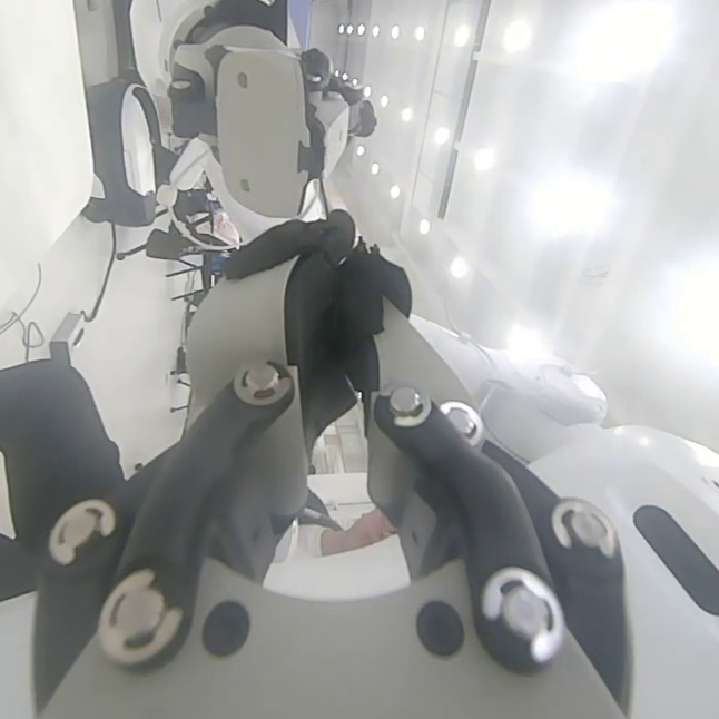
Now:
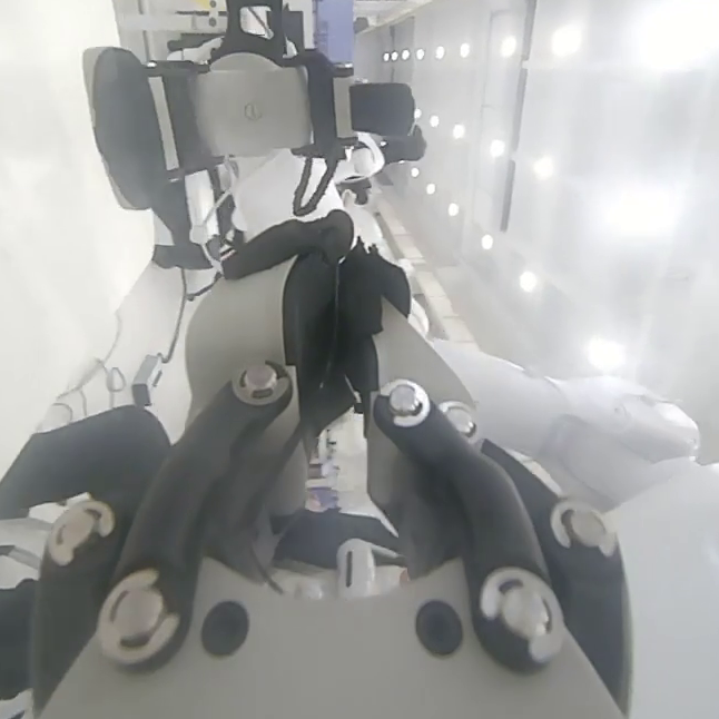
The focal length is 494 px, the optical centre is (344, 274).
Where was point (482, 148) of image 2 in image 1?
[428, 134]
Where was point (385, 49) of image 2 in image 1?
[341, 21]
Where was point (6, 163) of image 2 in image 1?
out of view
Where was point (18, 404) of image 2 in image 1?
out of view
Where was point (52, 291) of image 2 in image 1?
out of view
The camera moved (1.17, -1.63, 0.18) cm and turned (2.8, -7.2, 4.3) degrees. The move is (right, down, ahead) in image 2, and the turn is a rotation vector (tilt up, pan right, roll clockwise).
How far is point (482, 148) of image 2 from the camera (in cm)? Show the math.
Same point in image 1: (428, 134)
Lens distortion: small
Corrected for the turn = (428, 134) rotated by (-2.8, 7.2, -4.3) degrees = (482, 148)
Shift in x = 482 - 482 = 0 px, too small to triangulate
Depth by eye ~ 631.3 cm
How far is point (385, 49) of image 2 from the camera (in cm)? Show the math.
Same point in image 1: (341, 21)
Lens distortion: small
Corrected for the turn = (341, 21) rotated by (-2.8, 7.2, -4.3) degrees = (385, 48)
Shift in y = 48 - 49 = -1 px, too small to triangulate
Depth by eye ~ 761.9 cm
